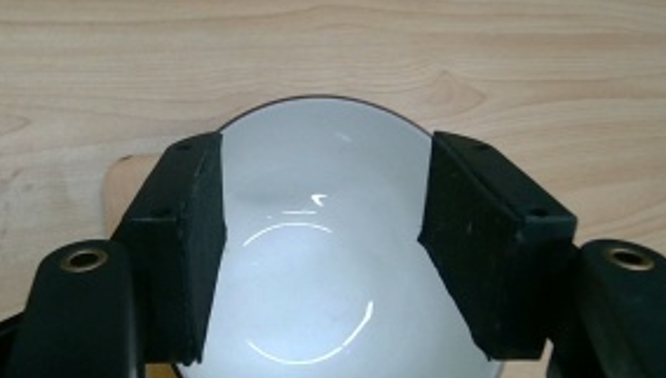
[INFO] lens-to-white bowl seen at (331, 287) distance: 215 mm
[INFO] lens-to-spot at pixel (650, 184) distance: 314 mm
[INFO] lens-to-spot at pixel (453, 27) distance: 304 mm
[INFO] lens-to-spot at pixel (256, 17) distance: 258 mm
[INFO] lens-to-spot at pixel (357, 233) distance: 217 mm
